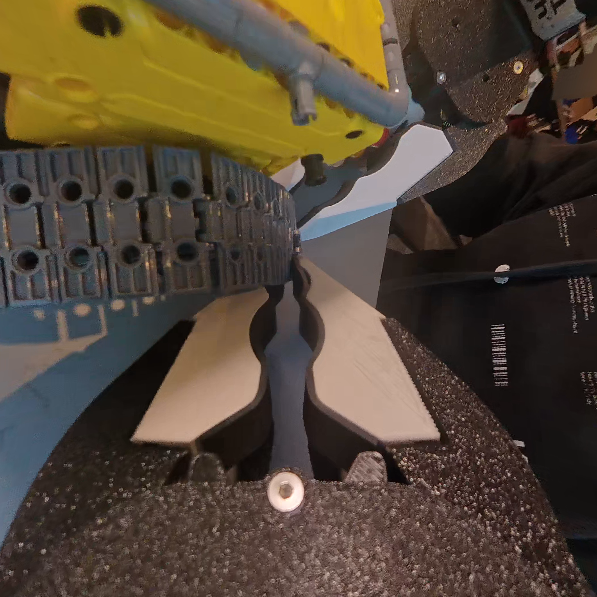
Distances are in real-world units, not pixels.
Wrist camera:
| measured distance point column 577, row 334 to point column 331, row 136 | 243 mm |
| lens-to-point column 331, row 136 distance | 86 mm |
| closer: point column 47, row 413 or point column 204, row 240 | point column 204, row 240 |
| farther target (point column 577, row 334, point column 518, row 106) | point column 518, row 106 |
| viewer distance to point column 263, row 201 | 96 mm |
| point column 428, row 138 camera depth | 162 mm |
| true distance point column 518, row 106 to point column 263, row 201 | 3669 mm |
